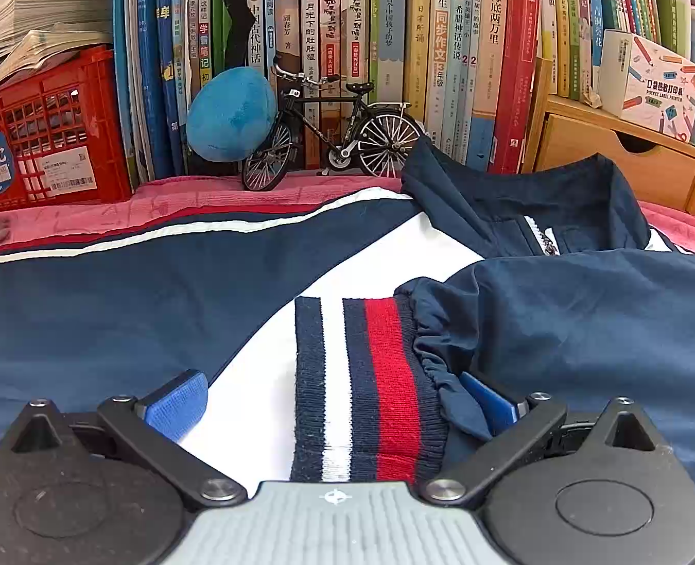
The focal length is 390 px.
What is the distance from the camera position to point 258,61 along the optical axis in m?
0.27

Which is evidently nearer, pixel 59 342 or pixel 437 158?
pixel 59 342

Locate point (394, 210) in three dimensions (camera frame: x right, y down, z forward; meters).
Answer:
(0.028, -0.043, 0.227)

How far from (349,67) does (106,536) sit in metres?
0.34

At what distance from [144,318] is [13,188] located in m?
0.28

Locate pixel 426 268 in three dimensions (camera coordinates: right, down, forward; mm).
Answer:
(41, -7, 195)

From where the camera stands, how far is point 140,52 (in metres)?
0.24

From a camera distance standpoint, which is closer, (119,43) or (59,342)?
(59,342)

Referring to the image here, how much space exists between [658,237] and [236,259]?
0.942 ft

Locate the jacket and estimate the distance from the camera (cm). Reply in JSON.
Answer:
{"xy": [79, 322], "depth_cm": 17.2}

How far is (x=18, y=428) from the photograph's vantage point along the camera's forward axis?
6.2 centimetres

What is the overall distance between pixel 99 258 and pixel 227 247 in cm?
9.2

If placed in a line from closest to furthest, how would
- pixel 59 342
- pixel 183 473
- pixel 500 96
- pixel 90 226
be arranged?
pixel 183 473, pixel 59 342, pixel 90 226, pixel 500 96

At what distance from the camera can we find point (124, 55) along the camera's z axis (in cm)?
23.5

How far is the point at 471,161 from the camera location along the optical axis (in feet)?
1.14

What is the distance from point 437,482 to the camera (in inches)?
2.51

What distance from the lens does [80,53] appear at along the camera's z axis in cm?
21.0

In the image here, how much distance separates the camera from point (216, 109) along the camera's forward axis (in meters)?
0.25
